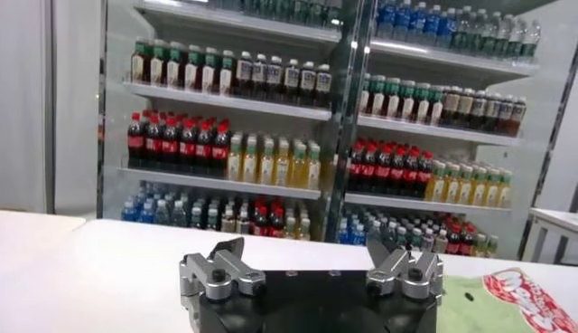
The camera is separated from the spot at <325, 108> by 136 cm.
The distance from the spot at <132, 202> to the spot at <470, 105> is 166 cm.
The spot at <205, 214> and the spot at <325, 108> are 74 cm apart.
The camera's distance to the spot at <132, 202> comes out to 134 cm.
